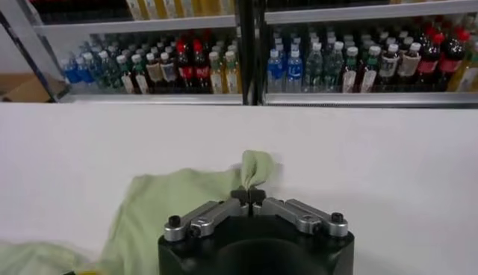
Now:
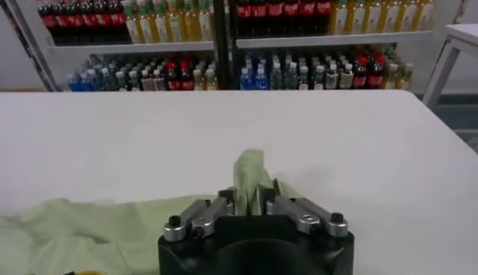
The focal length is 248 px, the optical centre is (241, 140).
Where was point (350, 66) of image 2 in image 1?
[417, 46]
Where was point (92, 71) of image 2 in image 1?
[89, 55]
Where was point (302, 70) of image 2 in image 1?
[349, 53]
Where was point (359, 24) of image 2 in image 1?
out of view
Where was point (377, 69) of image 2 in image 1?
[456, 50]
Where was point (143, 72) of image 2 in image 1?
[149, 57]
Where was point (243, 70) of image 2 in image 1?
[272, 53]
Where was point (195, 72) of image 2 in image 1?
[211, 55]
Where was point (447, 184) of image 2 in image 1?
out of view
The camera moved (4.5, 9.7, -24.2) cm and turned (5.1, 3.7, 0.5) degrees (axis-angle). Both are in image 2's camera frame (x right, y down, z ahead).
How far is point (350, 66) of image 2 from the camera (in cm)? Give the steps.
Same point in image 1: (417, 46)
Lens distortion: small
Corrected for the turn = (417, 46) rotated by (-5.1, -3.7, -0.5) degrees = (389, 72)
Shift in x = 389 - 350 = 39 px
Pixels from centre = 389 - 241 = 148 px
Depth = (focal length · move right - pixels from centre · move ahead) / shift = (248 · 4.5 - 148 · (-24.2)) / 39 = (1116 - (-3581.6)) / 39 = 4697.6 / 39 = 120.5 cm
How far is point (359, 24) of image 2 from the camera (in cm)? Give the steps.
Same point in image 1: out of view, so can't triangulate
Depth by eye ≈ 110.3 cm
